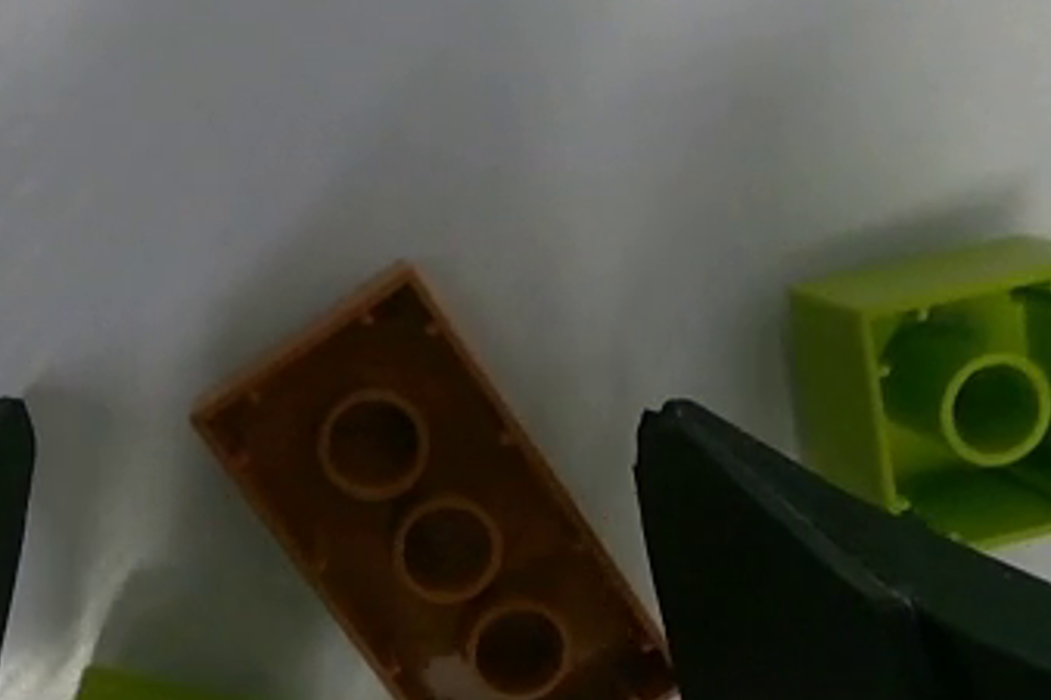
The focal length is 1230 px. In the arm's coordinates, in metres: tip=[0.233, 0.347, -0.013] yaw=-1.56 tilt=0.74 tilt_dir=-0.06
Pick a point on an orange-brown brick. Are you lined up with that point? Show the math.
Orange-brown brick: pixel (439, 542)
Spot straight below the gripper: (329, 438)
Gap right in the image ≈ 0.014 m
Gap up in the image ≈ -0.014 m
Image right, in the arm's axes = (cos(yaw), sin(yaw)) = (cos(-1.56), sin(-1.56)) = (0.011, -1.000)
Image up, in the arm's axes = (-sin(yaw), cos(yaw)) = (1.000, 0.011)
Move = gap right × image right + gap up × image up = 0.014 × (0.011, -1.000) + (-0.014) × (1.000, 0.011) = (-0.014, -0.014) m
New position = tip + move = (0.233, 0.347) + (-0.014, -0.014) = (0.219, 0.333) m
Distance to move = √((-0.014)² + (-0.014)²) = 0.01980 m
Lined up (within 0.02 m)? 0.01980 < 0.02, so yes
